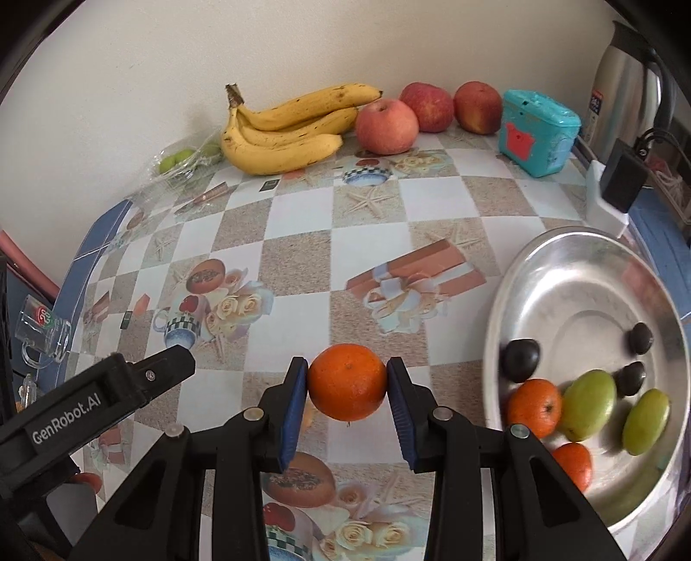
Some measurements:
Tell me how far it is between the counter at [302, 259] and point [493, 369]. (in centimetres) Around 16.7 centimeters
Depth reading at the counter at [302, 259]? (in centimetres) Around 22.0 centimeters
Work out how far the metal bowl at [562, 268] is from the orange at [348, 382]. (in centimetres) Around 19.0 centimeters
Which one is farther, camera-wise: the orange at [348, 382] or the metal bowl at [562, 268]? The metal bowl
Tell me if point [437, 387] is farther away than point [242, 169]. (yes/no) No
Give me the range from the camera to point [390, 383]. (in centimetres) Around 10.8 centimeters
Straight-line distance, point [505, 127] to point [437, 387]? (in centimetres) Around 28.7 centimeters
